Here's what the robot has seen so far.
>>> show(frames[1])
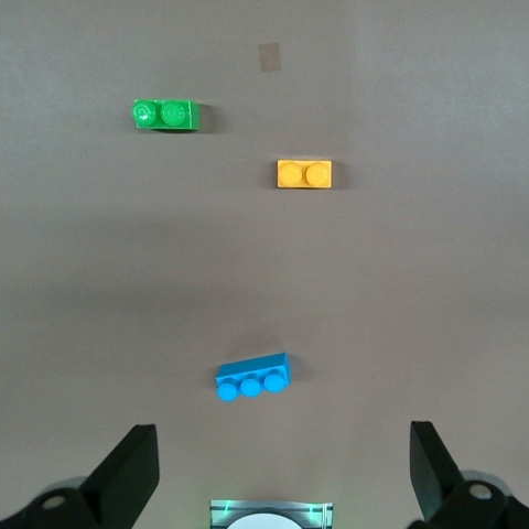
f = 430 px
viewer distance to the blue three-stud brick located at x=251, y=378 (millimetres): 566
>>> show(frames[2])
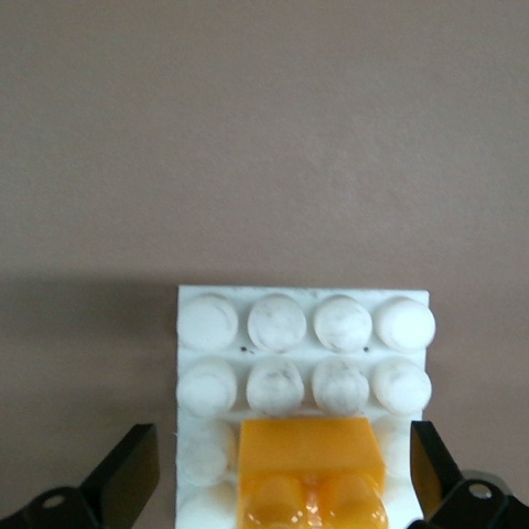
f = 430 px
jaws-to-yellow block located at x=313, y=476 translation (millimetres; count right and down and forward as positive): (10, 22, 6)
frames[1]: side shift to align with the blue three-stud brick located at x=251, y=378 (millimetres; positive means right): -72
